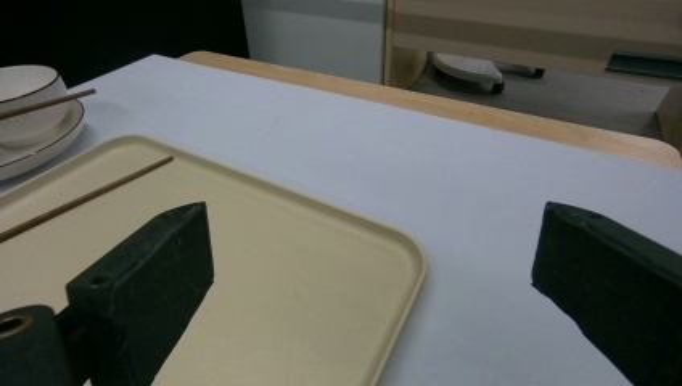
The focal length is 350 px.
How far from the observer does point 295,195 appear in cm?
31.4

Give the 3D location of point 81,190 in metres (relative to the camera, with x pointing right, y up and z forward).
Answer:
(-0.254, 0.002, 0.340)

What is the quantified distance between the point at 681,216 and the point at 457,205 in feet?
0.617

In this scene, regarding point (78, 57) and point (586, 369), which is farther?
point (78, 57)

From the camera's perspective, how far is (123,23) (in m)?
1.216

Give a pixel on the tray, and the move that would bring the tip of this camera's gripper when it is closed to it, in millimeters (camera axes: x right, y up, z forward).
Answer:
(322,266), offset (-22, -49, 153)

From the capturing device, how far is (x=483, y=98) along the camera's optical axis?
166.8 centimetres

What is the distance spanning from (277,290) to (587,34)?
51.97 inches

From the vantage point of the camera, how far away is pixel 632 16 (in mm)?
1029

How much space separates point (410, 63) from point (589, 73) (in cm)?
77.1

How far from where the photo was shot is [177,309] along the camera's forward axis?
7.4cm

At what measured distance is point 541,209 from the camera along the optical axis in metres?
0.308

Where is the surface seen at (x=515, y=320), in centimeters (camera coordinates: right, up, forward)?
(11.6, -8.5, 23.0)

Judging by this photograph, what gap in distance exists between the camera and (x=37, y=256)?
0.916 ft

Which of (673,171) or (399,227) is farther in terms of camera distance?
(673,171)

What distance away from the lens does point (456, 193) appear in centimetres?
32.7

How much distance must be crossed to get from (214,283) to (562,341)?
23.6 centimetres

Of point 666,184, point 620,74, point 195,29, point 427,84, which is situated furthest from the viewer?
point 427,84
